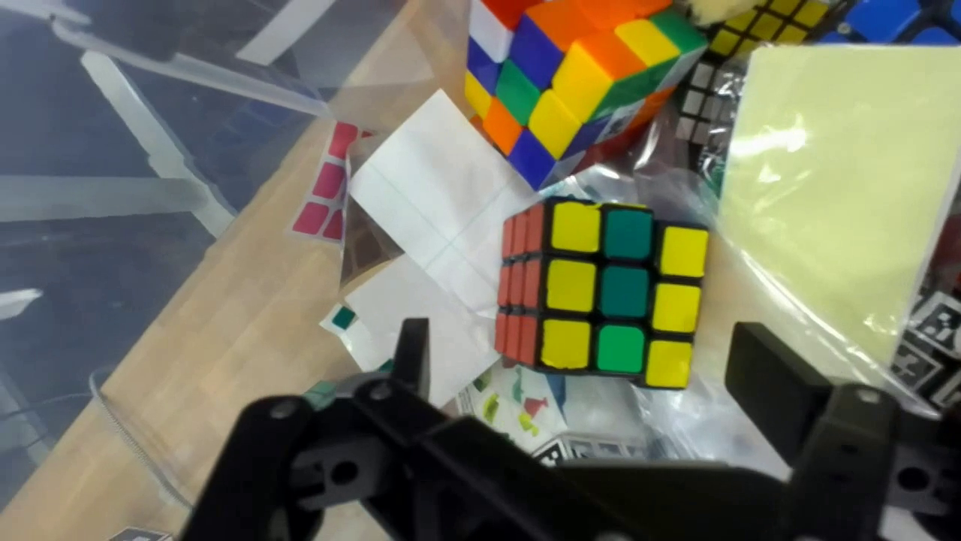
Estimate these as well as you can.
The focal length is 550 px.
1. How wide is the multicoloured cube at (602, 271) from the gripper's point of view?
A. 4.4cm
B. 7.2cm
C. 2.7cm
B
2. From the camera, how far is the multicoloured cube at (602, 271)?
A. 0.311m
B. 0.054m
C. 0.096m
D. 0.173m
D
